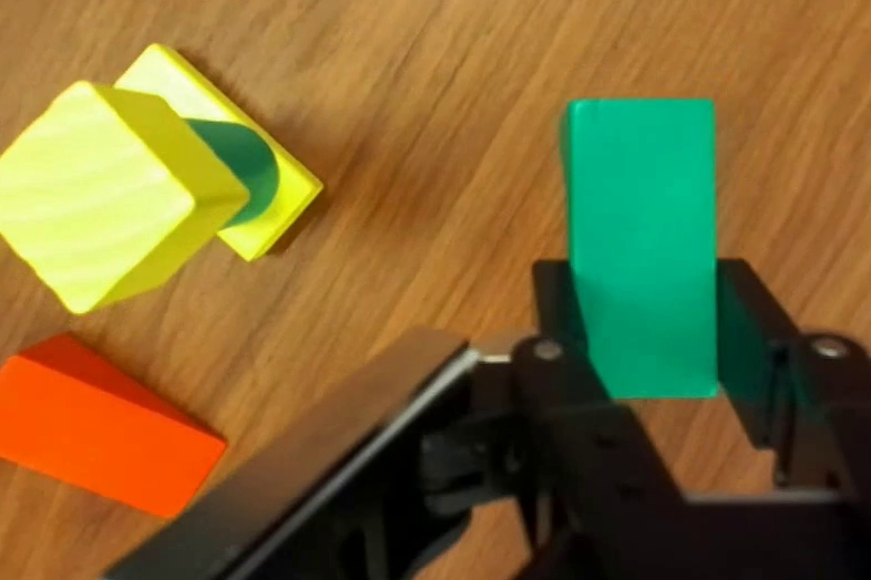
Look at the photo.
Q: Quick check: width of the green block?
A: 1.1 inches.
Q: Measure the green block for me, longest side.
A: 2.2 inches.
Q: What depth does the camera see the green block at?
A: 6.1 inches.
